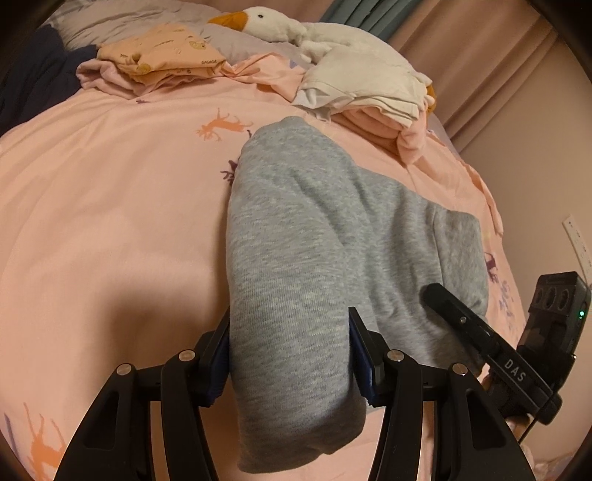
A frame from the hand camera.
What's the camera depth reading for the point at (368, 78) (inches)? Digits only.
=> 12.5
the depth at the pink bedspread at (110, 192) (inches)? Digits only.
=> 5.3
The point at (266, 82) — depth (inches)? Digits only.
=> 13.1
Calculate the distance from the pink bedspread at (110, 192) to the point at (479, 346). Use inches. Digits only.
=> 11.7
If you stretched a string from the point at (125, 287) straight to the grey garment at (296, 259), how long would it be (inches)? Digits only.
=> 4.4
